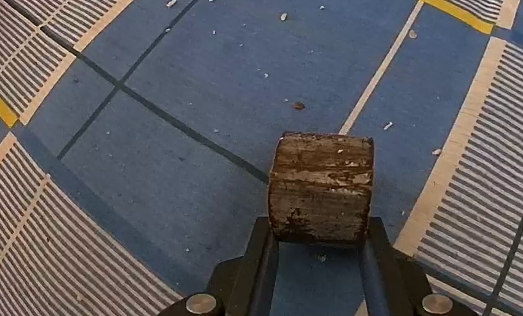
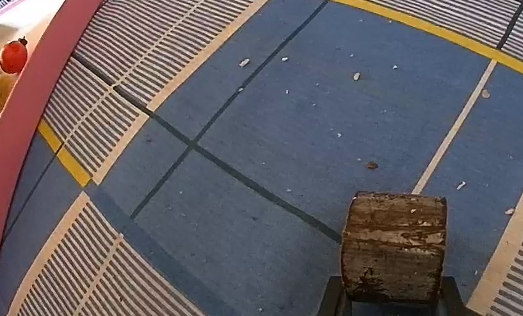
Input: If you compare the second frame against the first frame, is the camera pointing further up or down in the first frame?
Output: down
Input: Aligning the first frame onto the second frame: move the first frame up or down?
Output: down
